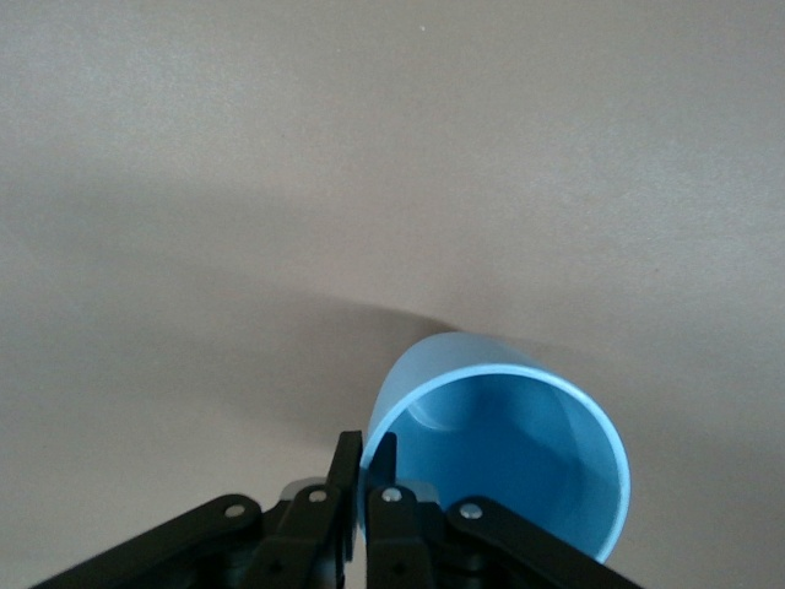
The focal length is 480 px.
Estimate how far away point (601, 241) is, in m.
0.215
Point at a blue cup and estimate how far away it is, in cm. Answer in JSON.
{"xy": [515, 454], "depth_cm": 19.4}
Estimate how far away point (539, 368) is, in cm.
12.8
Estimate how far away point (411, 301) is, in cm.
22.4
